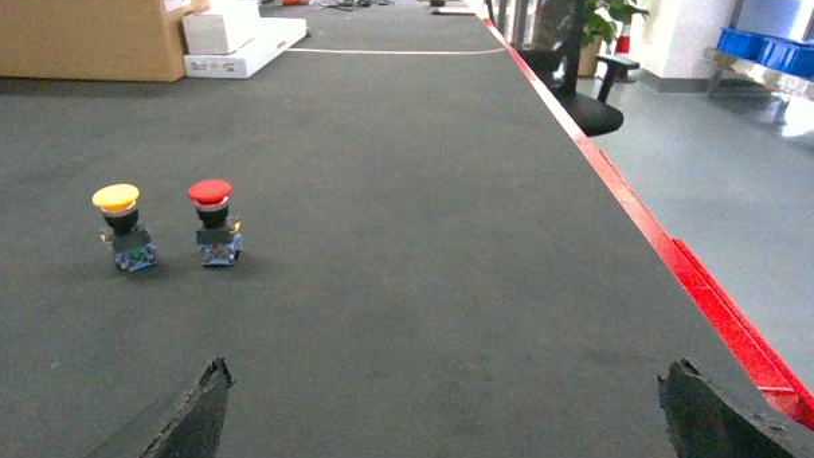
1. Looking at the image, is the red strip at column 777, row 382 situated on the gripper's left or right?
right
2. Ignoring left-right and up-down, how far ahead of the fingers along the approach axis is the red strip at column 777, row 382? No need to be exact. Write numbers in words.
twenty-three centimetres
